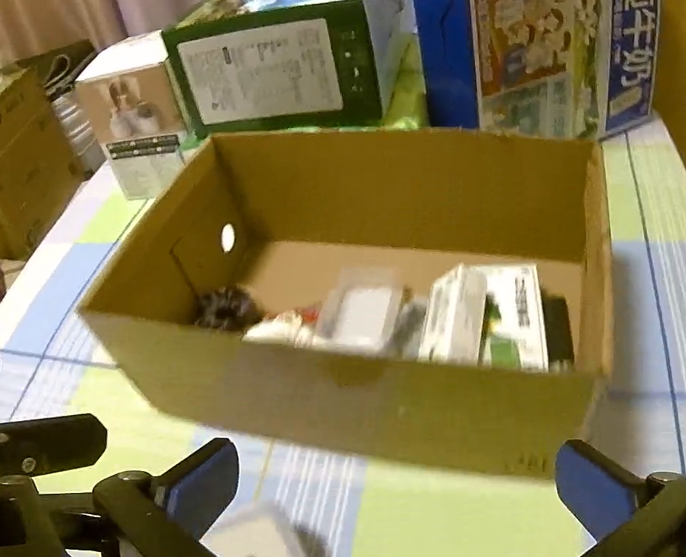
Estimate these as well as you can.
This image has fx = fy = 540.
What's the depth of the spot at (315, 72) in this frame? about 0.468 m
Which is closer: the table seen at (436, 528), the spot at (14, 42)? the table seen at (436, 528)
please estimate depth for the spot at (394, 313) about 0.443 m
What's nearer the camera in this picture, the spot at (525, 264) or the spot at (650, 120)? the spot at (525, 264)
Camera-to-spot at (535, 9) range? about 0.436 m
Give the depth of the spot at (36, 233) relative to the camera. about 1.221 m
